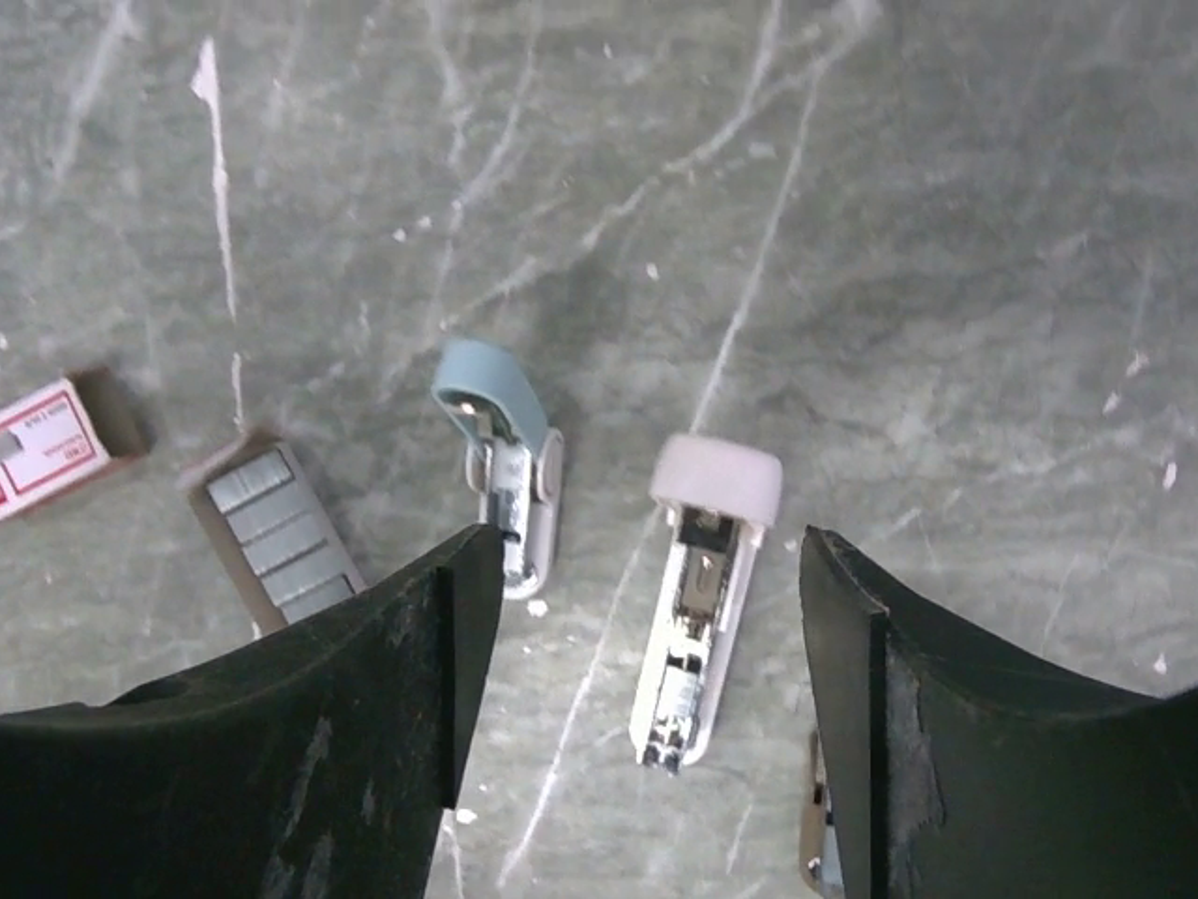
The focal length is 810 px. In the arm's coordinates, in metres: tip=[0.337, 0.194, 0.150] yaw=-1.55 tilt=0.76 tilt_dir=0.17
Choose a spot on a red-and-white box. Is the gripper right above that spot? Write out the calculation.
Red-and-white box: at (62, 435)
Where the gripper would land: (674, 514)
Gap right in the picture ≈ -0.248 m
Gap up in the picture ≈ 0.002 m
Picture right, in the arm's axes = (cos(yaw), sin(yaw)) = (cos(-1.55), sin(-1.55)) = (0.021, -1.000)
Picture up, in the arm's axes = (-sin(yaw), cos(yaw)) = (1.000, 0.021)
Move = gap right × picture right + gap up × picture up = -0.248 × (0.021, -1.000) + 0.002 × (1.000, 0.021) = (-0.003, 0.248) m
Goal = tip + move = (0.337, 0.194) + (-0.003, 0.248) = (0.334, 0.442) m
Distance to move = √((-0.003)² + 0.248²) = 0.248 m
Lined up (within 0.02 m)? 0.248 ≥ 0.02, so no
